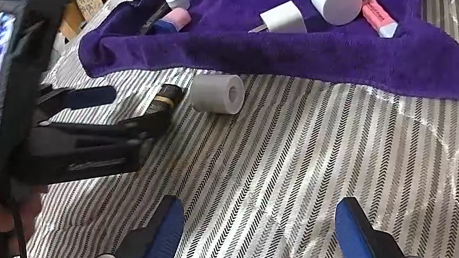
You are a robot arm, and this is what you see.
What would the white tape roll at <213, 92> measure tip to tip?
4.2 cm
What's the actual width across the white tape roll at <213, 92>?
2.8 cm
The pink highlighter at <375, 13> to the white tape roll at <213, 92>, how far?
13.9 cm
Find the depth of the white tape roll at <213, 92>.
22.0 cm
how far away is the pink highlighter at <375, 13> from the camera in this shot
21.9 cm
